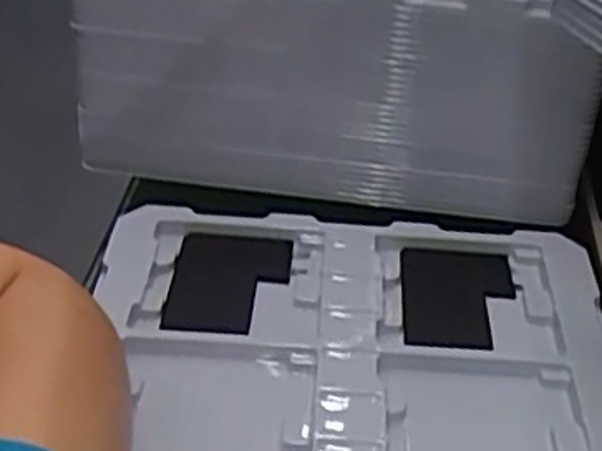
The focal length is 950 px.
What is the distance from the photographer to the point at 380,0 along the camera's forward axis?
0.56 metres

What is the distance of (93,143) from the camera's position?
24.87 inches

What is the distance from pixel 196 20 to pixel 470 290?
9.30 inches

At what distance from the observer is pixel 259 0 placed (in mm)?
566

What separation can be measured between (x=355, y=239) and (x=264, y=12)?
0.487 feet

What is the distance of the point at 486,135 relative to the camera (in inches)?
23.64

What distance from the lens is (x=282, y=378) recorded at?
477 millimetres

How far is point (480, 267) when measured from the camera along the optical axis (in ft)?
1.81

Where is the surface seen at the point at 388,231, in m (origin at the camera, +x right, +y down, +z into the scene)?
(0.052, 0.003, 0.563)

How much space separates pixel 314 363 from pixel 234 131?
20.3 centimetres

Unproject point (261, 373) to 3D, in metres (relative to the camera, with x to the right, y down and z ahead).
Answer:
(-0.020, 0.074, 0.479)

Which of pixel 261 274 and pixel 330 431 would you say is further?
pixel 261 274

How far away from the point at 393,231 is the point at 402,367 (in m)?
0.11

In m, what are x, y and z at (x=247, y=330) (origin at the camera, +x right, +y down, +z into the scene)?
(-0.027, 0.054, 0.489)

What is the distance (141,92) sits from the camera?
0.62m

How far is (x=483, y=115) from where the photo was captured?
0.58m

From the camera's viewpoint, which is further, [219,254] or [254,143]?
[254,143]

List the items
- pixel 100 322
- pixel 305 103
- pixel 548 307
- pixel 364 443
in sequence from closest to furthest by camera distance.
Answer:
pixel 100 322 → pixel 364 443 → pixel 548 307 → pixel 305 103

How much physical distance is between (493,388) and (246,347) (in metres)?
0.13

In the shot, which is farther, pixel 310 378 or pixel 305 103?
pixel 305 103

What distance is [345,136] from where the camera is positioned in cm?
60.9

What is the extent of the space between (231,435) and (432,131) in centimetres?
27.5

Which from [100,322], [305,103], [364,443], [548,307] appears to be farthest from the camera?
[305,103]
